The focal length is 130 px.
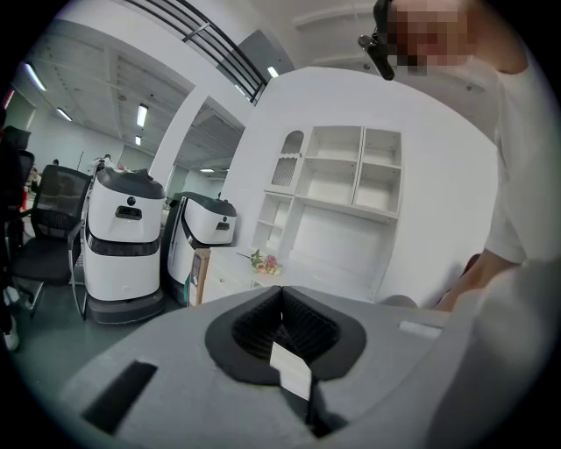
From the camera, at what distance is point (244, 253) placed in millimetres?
910

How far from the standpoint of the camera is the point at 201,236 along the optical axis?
1056 millimetres

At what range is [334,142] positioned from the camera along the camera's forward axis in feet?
3.51

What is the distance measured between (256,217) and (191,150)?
427.4 centimetres

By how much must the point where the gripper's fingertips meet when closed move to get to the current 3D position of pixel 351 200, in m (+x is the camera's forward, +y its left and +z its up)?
(0.652, -0.438, 0.187)

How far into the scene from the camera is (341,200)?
101.6 centimetres

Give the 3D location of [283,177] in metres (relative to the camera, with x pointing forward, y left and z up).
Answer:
(1.026, -0.026, 0.354)

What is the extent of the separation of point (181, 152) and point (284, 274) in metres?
5.63

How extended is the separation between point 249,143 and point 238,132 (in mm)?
683

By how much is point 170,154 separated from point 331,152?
5.683 feet

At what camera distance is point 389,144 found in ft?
2.58

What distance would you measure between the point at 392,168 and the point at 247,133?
1.95 meters

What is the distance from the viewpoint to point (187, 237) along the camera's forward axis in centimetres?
102.0

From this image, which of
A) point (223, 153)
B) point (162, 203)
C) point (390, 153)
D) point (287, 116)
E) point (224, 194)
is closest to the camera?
point (162, 203)

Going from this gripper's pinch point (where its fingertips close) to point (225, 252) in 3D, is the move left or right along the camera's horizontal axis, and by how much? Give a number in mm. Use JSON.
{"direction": "left", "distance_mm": 370}

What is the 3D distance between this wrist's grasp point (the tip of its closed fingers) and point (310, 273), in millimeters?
864

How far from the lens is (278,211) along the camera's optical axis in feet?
4.26

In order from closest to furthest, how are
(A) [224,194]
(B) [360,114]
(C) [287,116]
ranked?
(B) [360,114] → (C) [287,116] → (A) [224,194]

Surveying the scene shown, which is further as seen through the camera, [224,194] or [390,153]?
[224,194]

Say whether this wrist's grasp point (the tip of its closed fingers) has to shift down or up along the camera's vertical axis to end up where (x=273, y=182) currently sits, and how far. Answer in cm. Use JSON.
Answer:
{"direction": "up", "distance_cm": 37.6}

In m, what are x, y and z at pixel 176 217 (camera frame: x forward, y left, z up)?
(1.074, 0.987, 0.045)

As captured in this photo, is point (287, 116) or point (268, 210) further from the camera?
point (287, 116)

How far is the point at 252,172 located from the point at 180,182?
6.18 m

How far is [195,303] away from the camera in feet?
2.65

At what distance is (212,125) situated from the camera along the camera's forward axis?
2.09 meters

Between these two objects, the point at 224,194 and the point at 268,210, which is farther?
the point at 224,194

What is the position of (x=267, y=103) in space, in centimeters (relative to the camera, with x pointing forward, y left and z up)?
(171.7, 20.3, 192.7)
